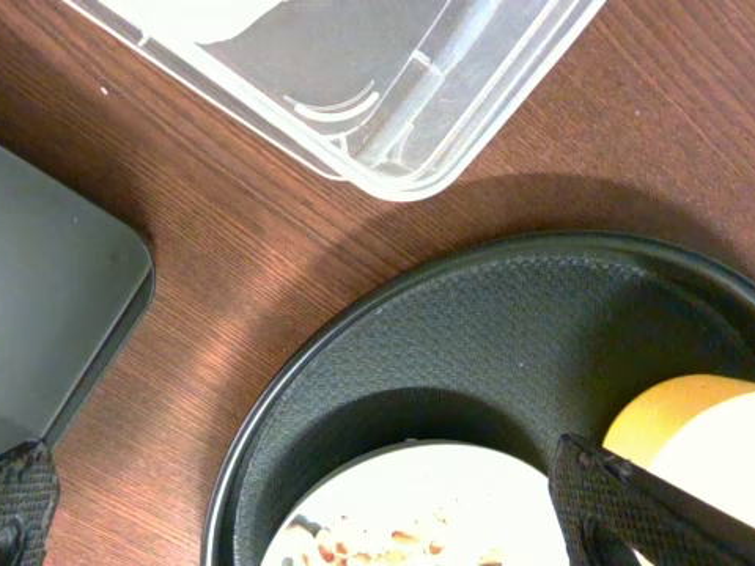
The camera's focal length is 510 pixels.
lateral offset of the round black tray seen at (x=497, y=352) from the gripper fingers? No need to be exact. 10 cm right
